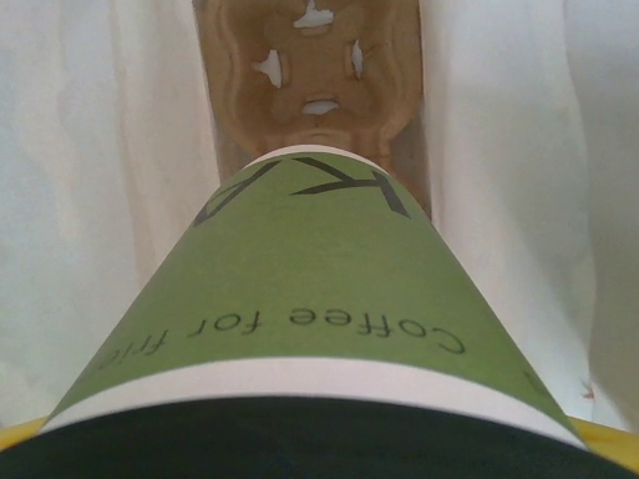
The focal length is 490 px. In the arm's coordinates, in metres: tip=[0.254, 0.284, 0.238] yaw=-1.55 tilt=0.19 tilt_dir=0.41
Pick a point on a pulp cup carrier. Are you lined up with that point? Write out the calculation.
Pulp cup carrier: pixel (309, 39)
Spot straight below the gripper: (321, 206)
Error right in the picture ≈ -0.007 m
Error up in the picture ≈ 0.096 m
Picture right, in the arm's axes = (cos(yaw), sin(yaw)) = (cos(-1.55), sin(-1.55)) = (0.021, -1.000)
Picture up, in the arm's axes = (-sin(yaw), cos(yaw)) = (1.000, 0.021)
Move = error right * picture right + error up * picture up = -0.007 * (0.021, -1.000) + 0.096 * (1.000, 0.021) = (0.096, 0.009) m
Target = tip + move = (0.254, 0.284) + (0.096, 0.009) = (0.350, 0.293) m
Length of the move = sqrt(0.096^2 + 0.009^2) = 0.096 m
Lined up (within 0.02 m)? 0.096 >= 0.02, so no
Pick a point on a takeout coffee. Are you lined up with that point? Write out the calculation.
Takeout coffee: pixel (309, 313)
Spot straight below the gripper: (321, 206)
Error right in the picture ≈ 0.003 m
Error up in the picture ≈ 0.032 m, ignoring height (the point only appears below the landing spot because of the viewpoint)
Picture right, in the arm's axes = (cos(yaw), sin(yaw)) = (cos(-1.55), sin(-1.55)) = (0.021, -1.000)
Picture up, in the arm's axes = (-sin(yaw), cos(yaw)) = (1.000, 0.021)
Move = error right * picture right + error up * picture up = 0.003 * (0.021, -1.000) + 0.032 * (1.000, 0.021) = (0.032, -0.002) m
Target = tip + move = (0.254, 0.284) + (0.032, -0.002) = (0.286, 0.282) m
Length of the move = sqrt(0.032^2 + (-0.002)^2) = 0.032 m
Lined up (within 0.02 m)? 0.032 >= 0.02, so no
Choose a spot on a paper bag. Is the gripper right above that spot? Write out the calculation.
Paper bag: pixel (49, 139)
Spot straight below the gripper: (321, 206)
Error right in the picture ≈ -0.177 m
Error up in the picture ≈ 0.043 m
Picture right, in the arm's axes = (cos(yaw), sin(yaw)) = (cos(-1.55), sin(-1.55)) = (0.021, -1.000)
Picture up, in the arm's axes = (-sin(yaw), cos(yaw)) = (1.000, 0.021)
Move = error right * picture right + error up * picture up = -0.177 * (0.021, -1.000) + 0.043 * (1.000, 0.021) = (0.039, 0.178) m
Target = tip + move = (0.254, 0.284) + (0.039, 0.178) = (0.293, 0.462) m
Length of the move = sqrt(0.039^2 + 0.178^2) = 0.182 m
Lined up (within 0.02 m)? 0.182 >= 0.02, so no
